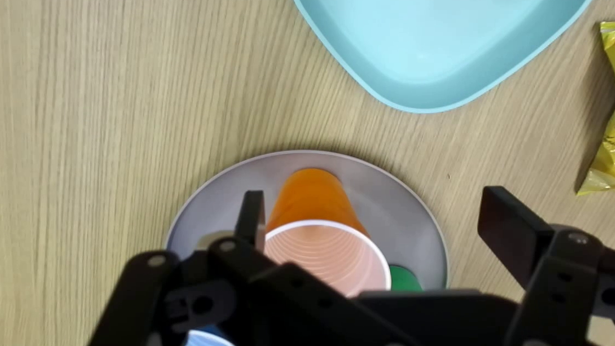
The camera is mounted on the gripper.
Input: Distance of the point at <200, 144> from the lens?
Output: 337 mm
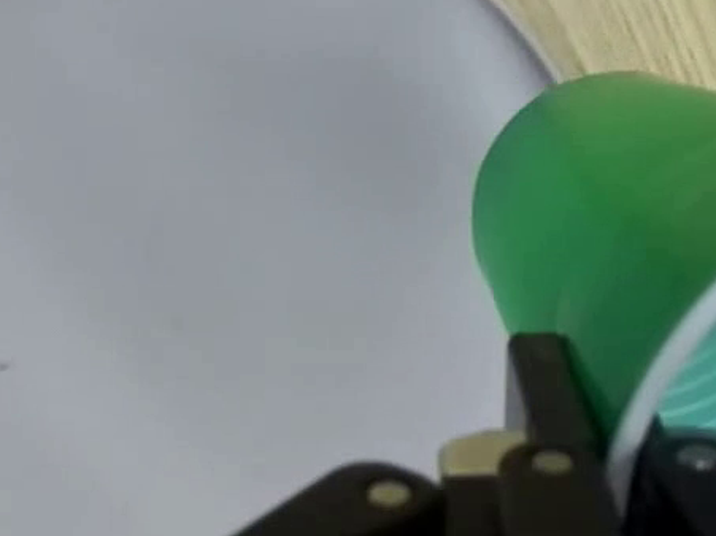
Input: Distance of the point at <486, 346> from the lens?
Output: 355 mm
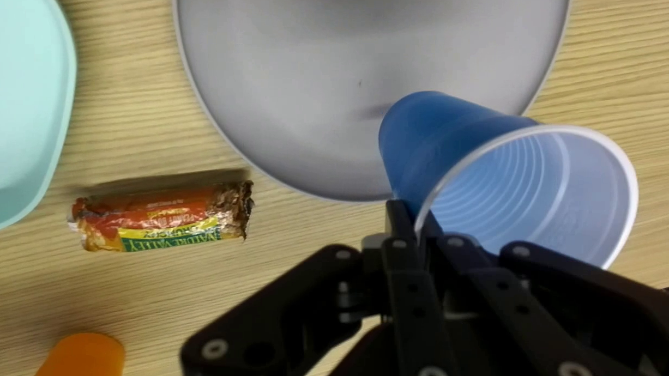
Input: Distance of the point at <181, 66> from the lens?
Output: 258 mm
